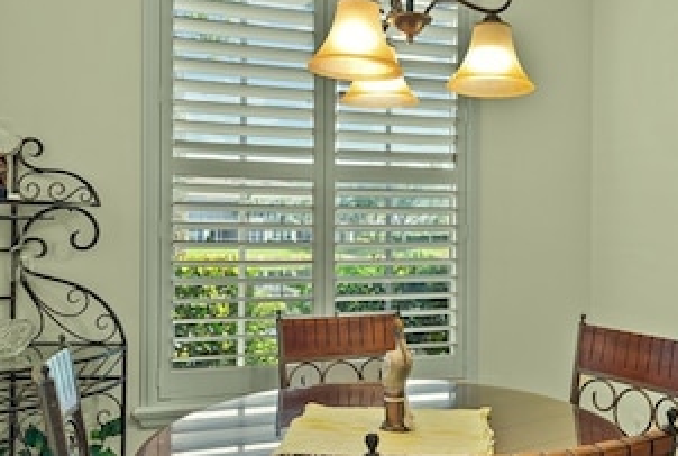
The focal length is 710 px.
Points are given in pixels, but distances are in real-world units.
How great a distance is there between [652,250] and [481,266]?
29.4 inches

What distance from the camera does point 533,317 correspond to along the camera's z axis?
10.6 ft

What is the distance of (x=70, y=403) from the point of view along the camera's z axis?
1775 millimetres

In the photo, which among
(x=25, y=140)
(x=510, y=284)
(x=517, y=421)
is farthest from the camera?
(x=510, y=284)

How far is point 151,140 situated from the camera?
288 centimetres

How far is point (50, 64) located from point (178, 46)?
0.46 metres

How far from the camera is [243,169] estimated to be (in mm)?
2960

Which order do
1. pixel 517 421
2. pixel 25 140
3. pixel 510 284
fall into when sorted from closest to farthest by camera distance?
pixel 517 421 → pixel 25 140 → pixel 510 284

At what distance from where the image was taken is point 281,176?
2.99 m

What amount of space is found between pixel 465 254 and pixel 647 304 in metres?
0.82

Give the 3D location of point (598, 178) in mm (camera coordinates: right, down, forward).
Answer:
(1241, -234, 3274)

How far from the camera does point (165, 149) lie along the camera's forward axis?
290 cm

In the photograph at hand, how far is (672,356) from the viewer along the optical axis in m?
2.00

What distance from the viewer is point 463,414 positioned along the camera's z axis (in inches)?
76.5

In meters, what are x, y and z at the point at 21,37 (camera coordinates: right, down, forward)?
(-1.15, -0.69, 2.80)

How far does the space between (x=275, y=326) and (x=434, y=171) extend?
0.97 m

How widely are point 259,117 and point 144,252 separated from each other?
0.70 metres

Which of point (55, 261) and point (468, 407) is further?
point (55, 261)

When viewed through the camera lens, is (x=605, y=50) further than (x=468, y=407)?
Yes

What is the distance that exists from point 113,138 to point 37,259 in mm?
530

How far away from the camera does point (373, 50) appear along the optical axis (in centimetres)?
177

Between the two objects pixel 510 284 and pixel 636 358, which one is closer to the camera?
pixel 636 358

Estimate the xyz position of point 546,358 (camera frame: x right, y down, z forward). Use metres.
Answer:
(0.99, 0.62, 3.24)
